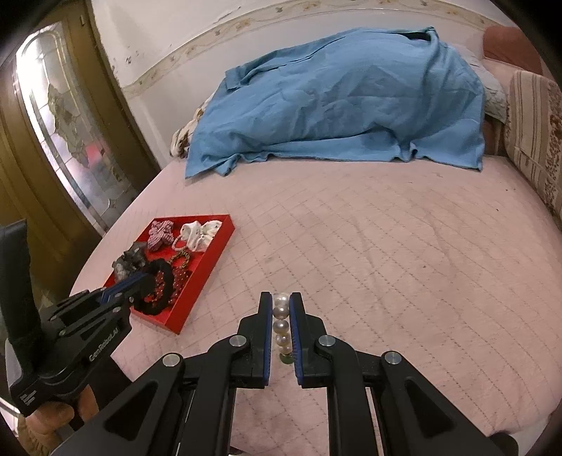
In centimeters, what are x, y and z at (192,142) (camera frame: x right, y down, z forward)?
(-31.9, -37.4, 70.1)

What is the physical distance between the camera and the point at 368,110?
1.450ft

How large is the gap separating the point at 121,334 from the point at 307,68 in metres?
0.784

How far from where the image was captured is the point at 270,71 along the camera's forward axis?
62.4cm

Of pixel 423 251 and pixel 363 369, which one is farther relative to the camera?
pixel 423 251

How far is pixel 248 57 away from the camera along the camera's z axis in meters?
0.671

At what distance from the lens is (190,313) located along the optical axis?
11.78 inches

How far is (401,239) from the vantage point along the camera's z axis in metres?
0.298

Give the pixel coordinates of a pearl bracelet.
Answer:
(282, 328)

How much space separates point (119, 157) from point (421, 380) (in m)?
1.390

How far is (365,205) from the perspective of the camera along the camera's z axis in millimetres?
373

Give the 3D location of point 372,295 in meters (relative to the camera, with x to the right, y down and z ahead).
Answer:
(0.122, 0.069, 0.252)

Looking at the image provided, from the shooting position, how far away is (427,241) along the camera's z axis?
279mm

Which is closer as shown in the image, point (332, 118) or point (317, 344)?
point (317, 344)

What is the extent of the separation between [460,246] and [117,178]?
1421 millimetres

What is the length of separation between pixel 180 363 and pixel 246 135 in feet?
2.140

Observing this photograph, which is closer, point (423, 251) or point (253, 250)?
point (423, 251)

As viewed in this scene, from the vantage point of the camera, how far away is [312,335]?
8.5 centimetres
